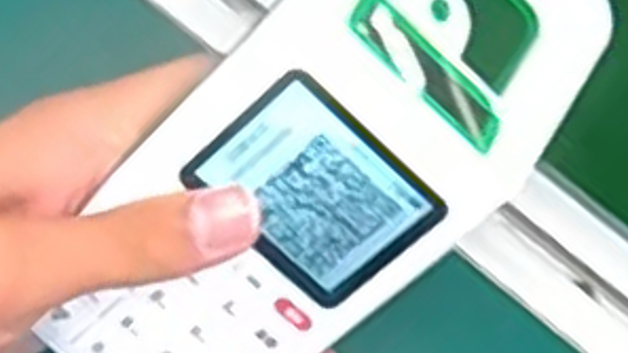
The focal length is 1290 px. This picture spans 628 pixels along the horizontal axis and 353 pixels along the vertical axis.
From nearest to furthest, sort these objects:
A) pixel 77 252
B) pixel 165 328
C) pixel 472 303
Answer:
pixel 77 252, pixel 165 328, pixel 472 303

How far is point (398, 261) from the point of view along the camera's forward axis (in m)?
0.34

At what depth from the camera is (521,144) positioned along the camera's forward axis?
1.117 feet

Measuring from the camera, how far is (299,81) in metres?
0.32

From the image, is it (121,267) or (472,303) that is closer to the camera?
(121,267)

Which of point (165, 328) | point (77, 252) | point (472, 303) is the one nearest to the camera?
point (77, 252)

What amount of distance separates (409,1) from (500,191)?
0.06 m

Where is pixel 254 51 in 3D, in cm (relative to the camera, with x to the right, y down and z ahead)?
(-1.5, -3.1, 32.1)

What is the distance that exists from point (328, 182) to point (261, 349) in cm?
5.2

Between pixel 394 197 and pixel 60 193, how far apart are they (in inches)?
3.34

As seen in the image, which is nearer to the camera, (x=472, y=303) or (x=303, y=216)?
(x=303, y=216)

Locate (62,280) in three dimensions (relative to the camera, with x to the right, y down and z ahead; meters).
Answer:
(-0.060, 0.025, 0.309)

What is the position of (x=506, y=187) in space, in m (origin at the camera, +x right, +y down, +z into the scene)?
(0.048, 0.002, 0.335)

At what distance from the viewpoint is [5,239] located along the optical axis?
12.10 inches

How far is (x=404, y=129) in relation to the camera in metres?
0.33

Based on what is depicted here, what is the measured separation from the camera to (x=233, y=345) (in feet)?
1.14

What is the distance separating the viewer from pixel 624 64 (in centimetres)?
72.6

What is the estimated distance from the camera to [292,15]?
32.0 cm

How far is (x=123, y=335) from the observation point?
347mm

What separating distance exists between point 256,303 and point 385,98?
0.06m

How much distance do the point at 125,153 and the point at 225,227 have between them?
35 millimetres

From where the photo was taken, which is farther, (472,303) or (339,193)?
(472,303)

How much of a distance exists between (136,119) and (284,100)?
42 mm
